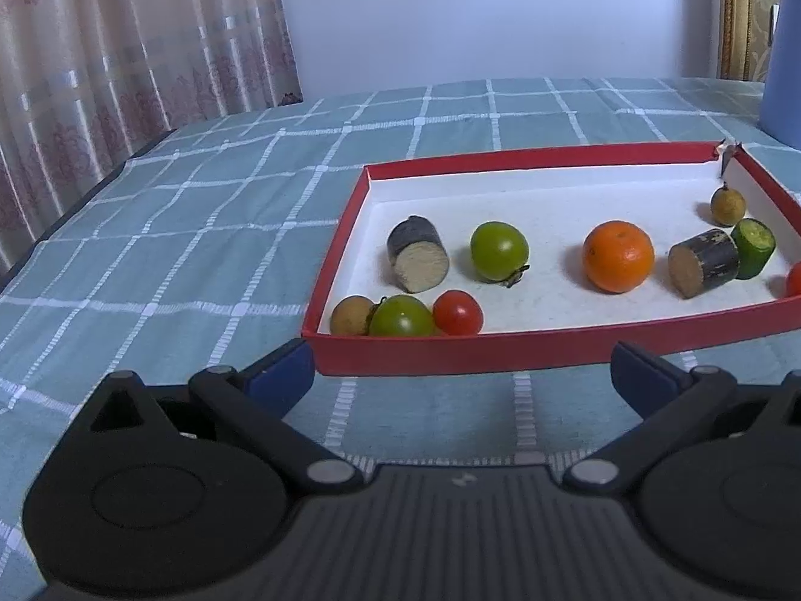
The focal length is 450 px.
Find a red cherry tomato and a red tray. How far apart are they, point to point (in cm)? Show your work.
Red cherry tomato: at (456, 311), depth ≈ 22.4 cm
Red tray: at (573, 334), depth ≈ 19.7 cm
Difference across the image ≈ 5.4 cm
Depth difference = 22.4 − 19.7 = 2.7 cm
Total distance = √(difference across the image² + depth difference²) = √(5.4² + 2.7²) = 6.0 cm
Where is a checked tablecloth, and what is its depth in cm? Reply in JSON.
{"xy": [175, 213], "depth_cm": 39.6}
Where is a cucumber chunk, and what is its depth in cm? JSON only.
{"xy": [754, 250], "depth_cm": 23.7}
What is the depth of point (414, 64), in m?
1.17
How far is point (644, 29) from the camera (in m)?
0.96
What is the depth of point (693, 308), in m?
0.24
